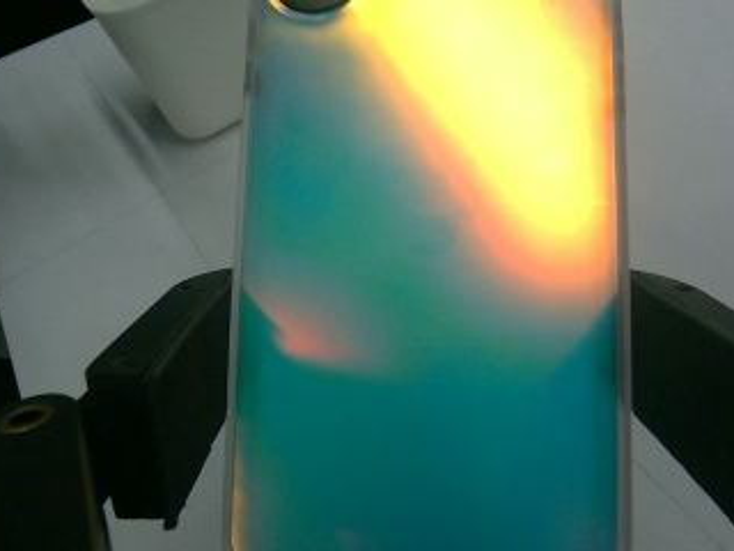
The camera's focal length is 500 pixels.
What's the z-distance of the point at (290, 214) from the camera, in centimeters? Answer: 8.3 centimeters
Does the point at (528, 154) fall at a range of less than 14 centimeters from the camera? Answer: yes
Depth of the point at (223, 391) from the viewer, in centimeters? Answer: 8.5 centimeters
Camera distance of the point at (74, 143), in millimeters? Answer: 354 millimeters
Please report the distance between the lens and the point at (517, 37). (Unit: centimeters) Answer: 8.4 centimeters
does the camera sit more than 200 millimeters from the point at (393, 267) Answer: no
